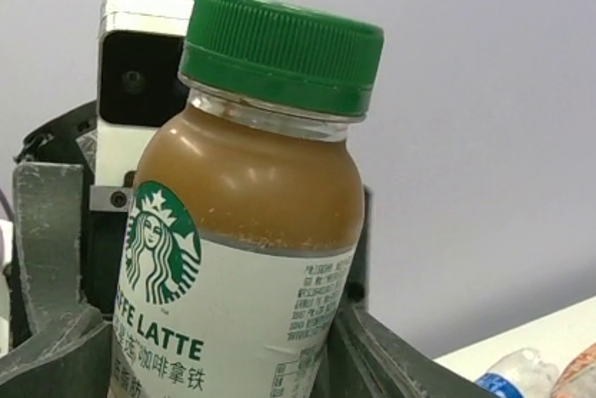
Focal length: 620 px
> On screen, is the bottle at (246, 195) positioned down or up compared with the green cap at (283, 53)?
down
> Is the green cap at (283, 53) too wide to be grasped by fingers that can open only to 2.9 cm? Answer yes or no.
no
